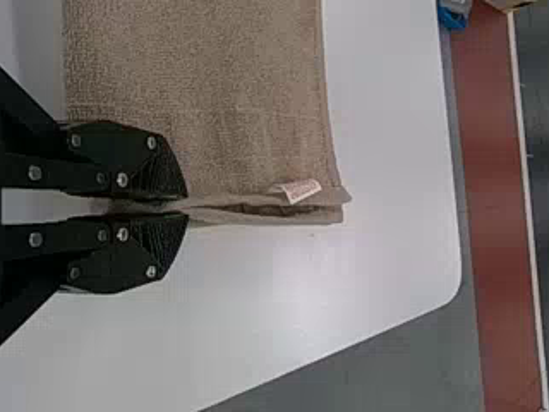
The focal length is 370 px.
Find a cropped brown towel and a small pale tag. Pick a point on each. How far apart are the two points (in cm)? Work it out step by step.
Cropped brown towel: at (199, 71), depth ≈ 24.2 cm
Small pale tag: at (301, 189), depth ≈ 27.2 cm
Gap across the image ≈ 10.0 cm
Depth gap = 27.2 - 24.2 = 3.0 cm
Straight-line distance = sqrt(gap across the image^2 + depth gap^2) = sqrt(10.0^2 + 3.0^2) = 10.4 cm
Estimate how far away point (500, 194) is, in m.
2.37
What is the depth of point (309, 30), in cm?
29.6
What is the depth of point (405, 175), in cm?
37.9
